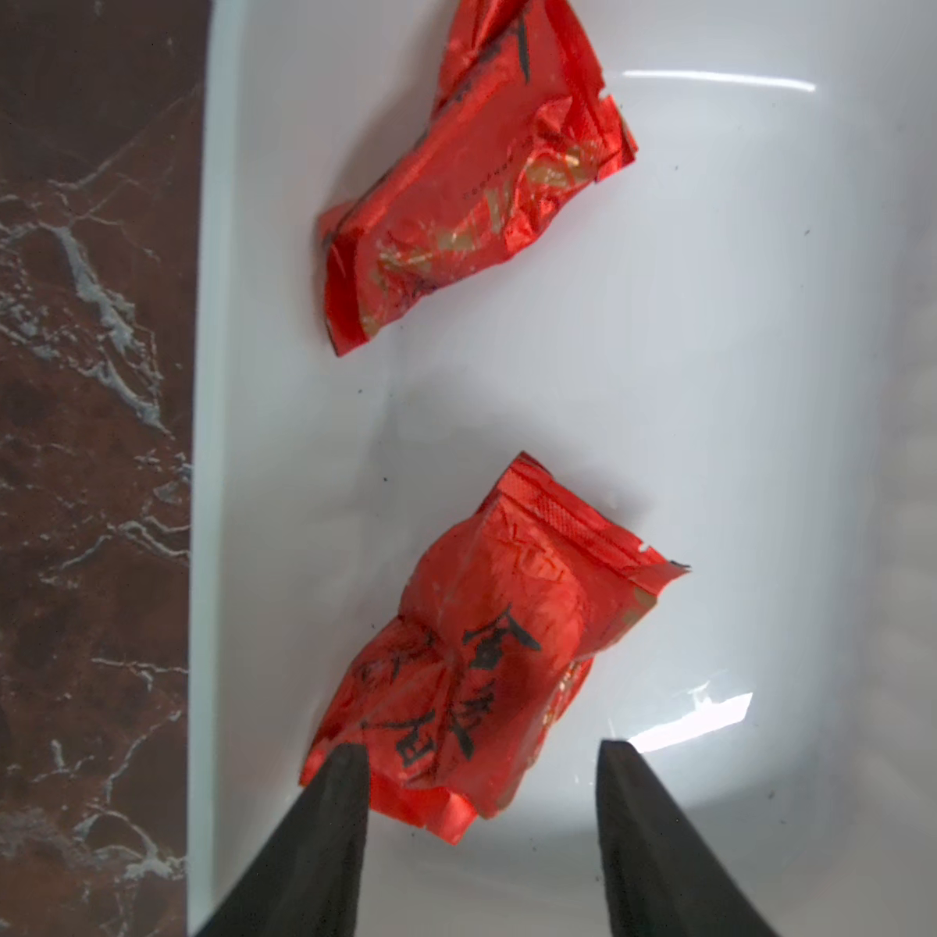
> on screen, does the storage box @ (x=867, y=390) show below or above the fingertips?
In the camera image, the storage box @ (x=867, y=390) is above the fingertips.
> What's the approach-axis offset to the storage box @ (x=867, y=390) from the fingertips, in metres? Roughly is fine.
Roughly 0.07 m.
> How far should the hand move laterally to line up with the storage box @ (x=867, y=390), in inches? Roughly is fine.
Just about 4 in right.
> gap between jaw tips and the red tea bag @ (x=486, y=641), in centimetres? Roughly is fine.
Estimated at 2 cm.
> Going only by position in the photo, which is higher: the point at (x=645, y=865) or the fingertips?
The fingertips are higher in the photo.
